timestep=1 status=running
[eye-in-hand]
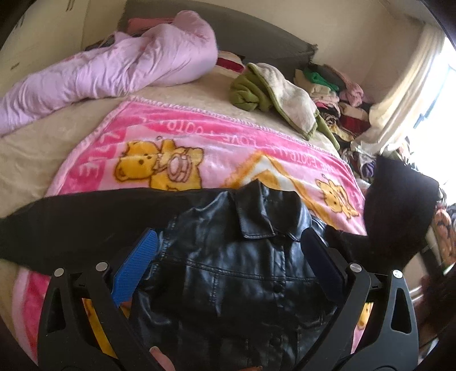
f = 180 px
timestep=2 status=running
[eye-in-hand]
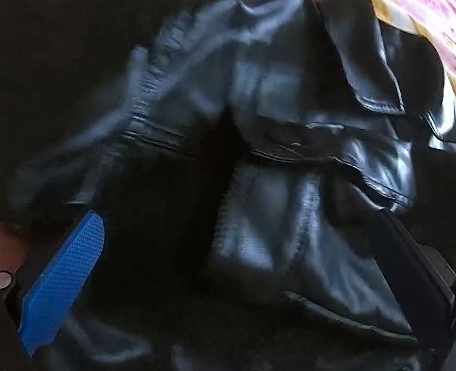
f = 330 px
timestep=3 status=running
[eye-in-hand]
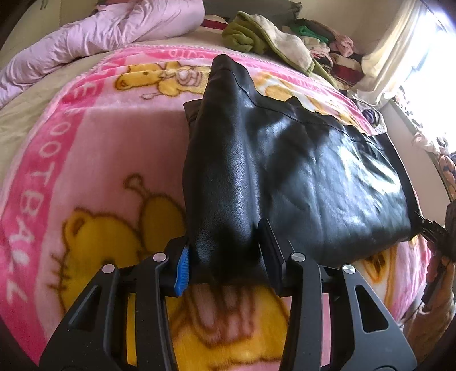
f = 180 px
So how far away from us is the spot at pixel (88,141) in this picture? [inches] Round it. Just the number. 6
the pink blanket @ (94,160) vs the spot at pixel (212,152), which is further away pink blanket @ (94,160)
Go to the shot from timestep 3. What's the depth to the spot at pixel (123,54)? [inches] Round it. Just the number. 13
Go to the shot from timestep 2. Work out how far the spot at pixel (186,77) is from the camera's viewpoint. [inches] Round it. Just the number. 6
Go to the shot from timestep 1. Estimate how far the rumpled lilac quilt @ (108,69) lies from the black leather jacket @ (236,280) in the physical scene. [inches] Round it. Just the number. 30
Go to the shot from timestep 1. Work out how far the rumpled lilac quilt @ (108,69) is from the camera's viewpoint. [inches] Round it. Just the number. 17
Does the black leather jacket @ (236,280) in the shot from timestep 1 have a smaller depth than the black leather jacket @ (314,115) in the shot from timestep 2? no
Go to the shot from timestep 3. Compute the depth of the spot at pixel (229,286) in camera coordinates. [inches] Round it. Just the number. 5
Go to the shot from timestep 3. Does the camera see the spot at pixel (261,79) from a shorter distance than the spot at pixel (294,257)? no
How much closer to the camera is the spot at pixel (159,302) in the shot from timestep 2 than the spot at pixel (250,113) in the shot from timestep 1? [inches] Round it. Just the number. 25
